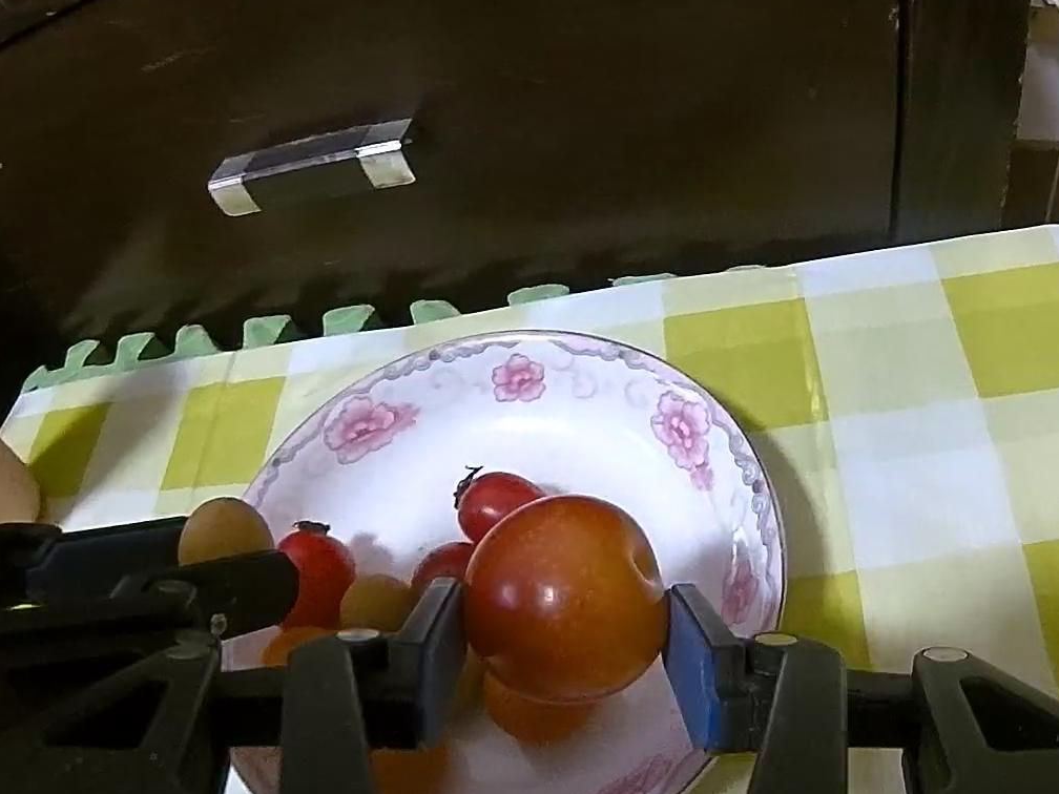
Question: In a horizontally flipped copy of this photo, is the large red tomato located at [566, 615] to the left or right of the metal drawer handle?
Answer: left

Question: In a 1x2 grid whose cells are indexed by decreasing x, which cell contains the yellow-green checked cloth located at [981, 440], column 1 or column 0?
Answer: column 0

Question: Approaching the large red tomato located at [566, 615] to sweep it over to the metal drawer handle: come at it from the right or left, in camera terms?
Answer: right

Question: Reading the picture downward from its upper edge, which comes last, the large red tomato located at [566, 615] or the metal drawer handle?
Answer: the large red tomato

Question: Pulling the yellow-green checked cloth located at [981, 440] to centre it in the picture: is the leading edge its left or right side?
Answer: left

